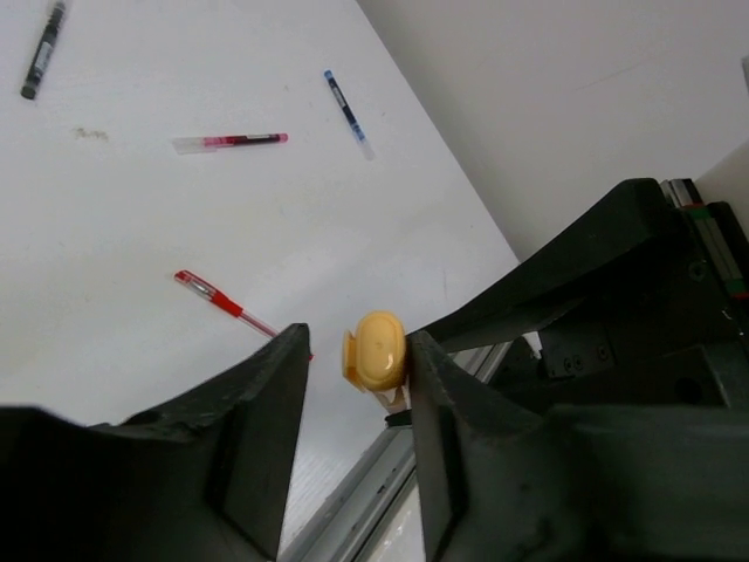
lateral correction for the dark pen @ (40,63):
Left
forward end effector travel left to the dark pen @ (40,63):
30.1 cm
